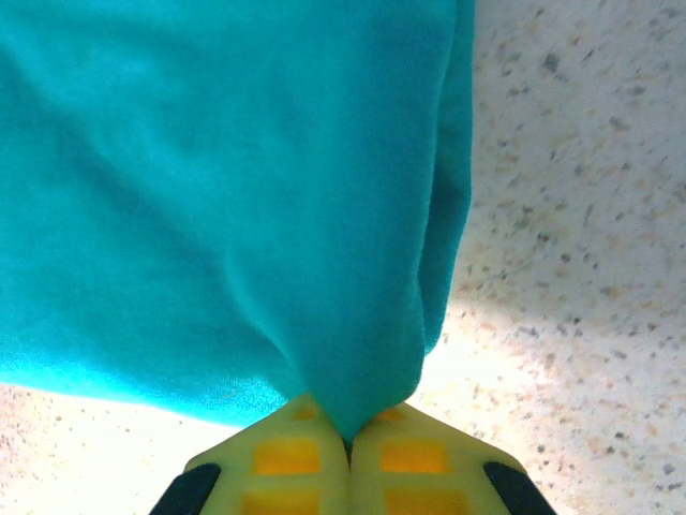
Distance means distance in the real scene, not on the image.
Distance, pixel column 140, row 314 to pixel column 513, row 244? My estimate is 10.6 cm.
Looking at this photo, what's the depth of pixel column 27, row 319? Around 12.5 cm.
Estimate how far pixel column 331, row 78 lies from pixel column 61, row 271 in the physical scene. Just about 9.7 cm.
